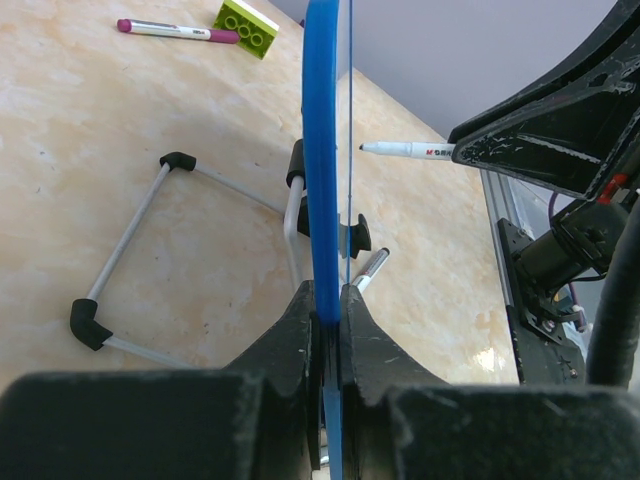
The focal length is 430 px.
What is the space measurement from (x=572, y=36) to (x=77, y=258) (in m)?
0.718

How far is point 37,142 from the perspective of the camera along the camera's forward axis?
0.258 m

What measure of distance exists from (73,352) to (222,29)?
0.402 metres

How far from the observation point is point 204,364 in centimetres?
23.1

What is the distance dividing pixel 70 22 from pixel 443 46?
1.734 ft

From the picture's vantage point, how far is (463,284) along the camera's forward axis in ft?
1.462

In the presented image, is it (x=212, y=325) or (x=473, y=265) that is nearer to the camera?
(x=212, y=325)

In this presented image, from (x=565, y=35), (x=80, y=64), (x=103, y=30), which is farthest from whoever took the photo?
(x=565, y=35)

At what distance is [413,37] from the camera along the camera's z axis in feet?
2.210

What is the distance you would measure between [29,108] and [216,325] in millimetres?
179

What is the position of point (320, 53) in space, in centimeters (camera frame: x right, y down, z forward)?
(0.0, -3.1, 7.1)

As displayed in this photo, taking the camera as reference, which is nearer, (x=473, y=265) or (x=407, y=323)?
(x=407, y=323)

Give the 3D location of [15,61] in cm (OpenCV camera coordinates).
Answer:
(-20.1, -11.8, 28.7)

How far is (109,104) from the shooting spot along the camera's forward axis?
12.28 inches

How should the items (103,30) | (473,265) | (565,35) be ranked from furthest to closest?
(565,35) > (473,265) > (103,30)

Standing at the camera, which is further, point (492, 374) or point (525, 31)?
point (525, 31)

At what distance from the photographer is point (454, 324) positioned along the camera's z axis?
390 millimetres

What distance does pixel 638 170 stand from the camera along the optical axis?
22.7 cm

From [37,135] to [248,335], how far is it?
175 millimetres

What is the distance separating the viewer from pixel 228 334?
0.252 meters

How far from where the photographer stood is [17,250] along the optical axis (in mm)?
213

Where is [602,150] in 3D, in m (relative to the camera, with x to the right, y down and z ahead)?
(0.154, -0.049, 0.231)

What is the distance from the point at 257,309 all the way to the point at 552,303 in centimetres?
39.9
